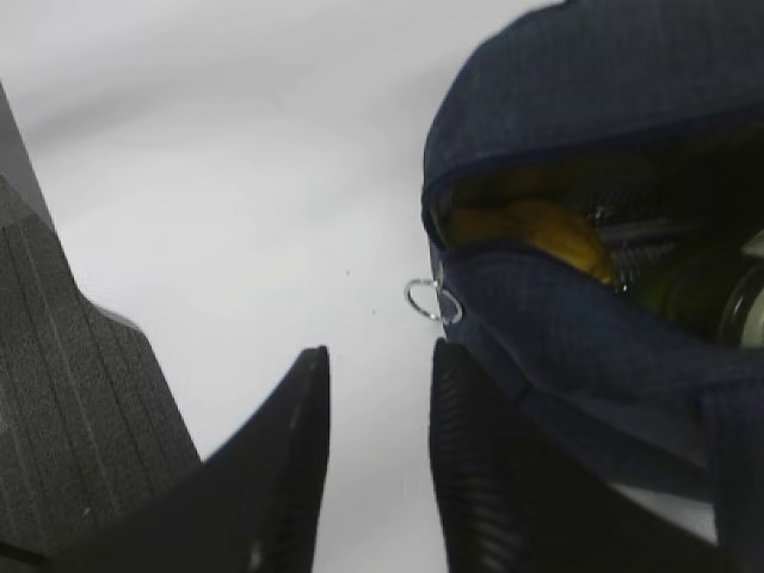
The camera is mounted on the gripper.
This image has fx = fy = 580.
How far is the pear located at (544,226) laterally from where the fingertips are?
8.8cm to the right to line up with the pear located at (544,226).
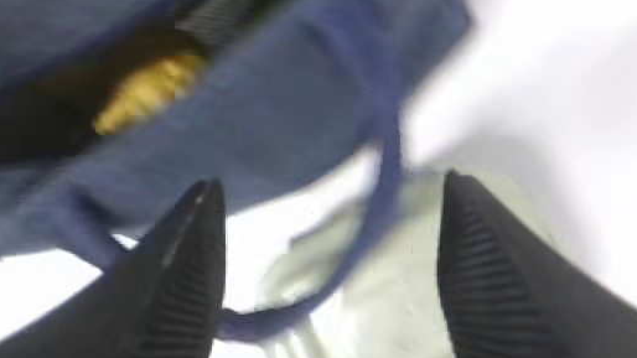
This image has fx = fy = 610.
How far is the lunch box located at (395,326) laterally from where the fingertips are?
3.2cm to the right to line up with the lunch box located at (395,326).
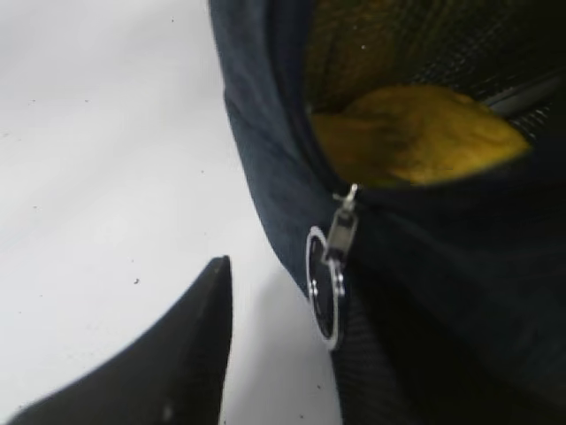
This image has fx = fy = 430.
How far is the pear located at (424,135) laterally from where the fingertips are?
4.5cm to the right to line up with the pear located at (424,135).
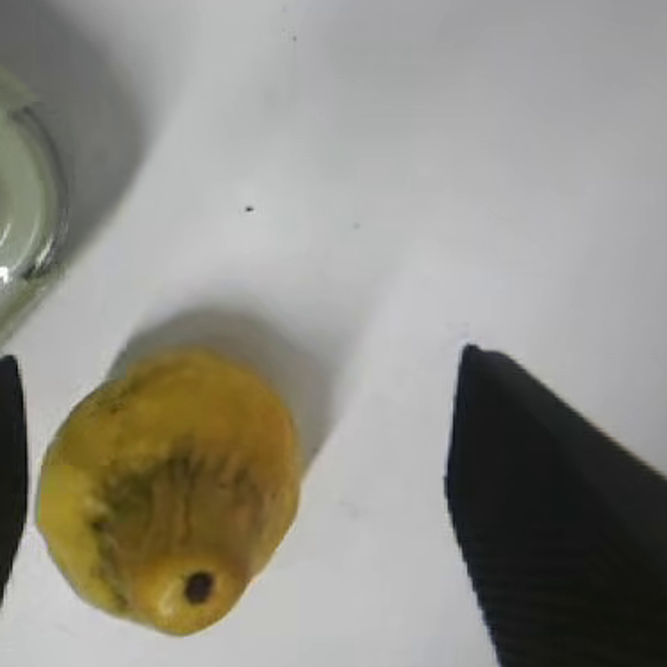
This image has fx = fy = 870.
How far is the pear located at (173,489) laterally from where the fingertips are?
1.4cm to the left to line up with the pear located at (173,489).
